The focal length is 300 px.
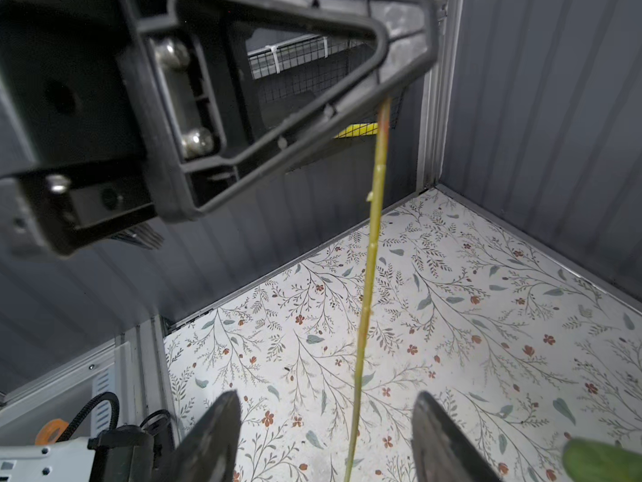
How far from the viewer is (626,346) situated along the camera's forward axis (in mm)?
449

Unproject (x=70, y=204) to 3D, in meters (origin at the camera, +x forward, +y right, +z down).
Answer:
(0.075, -0.062, -0.008)

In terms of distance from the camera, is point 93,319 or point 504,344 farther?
point 93,319

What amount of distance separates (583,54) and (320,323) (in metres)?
0.577

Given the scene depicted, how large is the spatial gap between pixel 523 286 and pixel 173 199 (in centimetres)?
62.3

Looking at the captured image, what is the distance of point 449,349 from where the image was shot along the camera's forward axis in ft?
1.608

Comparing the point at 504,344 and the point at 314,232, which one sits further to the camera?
the point at 314,232

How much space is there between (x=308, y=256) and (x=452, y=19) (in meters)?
0.555

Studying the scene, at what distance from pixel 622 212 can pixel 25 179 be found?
2.279 feet

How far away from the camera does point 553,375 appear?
440mm

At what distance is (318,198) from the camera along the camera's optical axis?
2.235 ft

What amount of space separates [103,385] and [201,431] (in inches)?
24.53

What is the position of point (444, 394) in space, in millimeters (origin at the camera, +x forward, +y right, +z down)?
(446, 183, 212)

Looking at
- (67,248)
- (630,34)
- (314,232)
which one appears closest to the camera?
(67,248)

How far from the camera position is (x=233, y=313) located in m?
0.608

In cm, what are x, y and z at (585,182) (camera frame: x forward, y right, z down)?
(51.2, 45.7, -9.4)

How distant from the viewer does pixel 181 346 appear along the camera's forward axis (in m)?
0.574

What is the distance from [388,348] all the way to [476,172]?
45.6 centimetres

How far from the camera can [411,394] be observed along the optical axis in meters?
0.454

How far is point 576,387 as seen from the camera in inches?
16.76

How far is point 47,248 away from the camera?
69 millimetres

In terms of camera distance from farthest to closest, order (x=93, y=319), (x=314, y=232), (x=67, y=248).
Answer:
1. (x=314, y=232)
2. (x=93, y=319)
3. (x=67, y=248)

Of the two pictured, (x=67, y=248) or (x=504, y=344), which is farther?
(x=504, y=344)
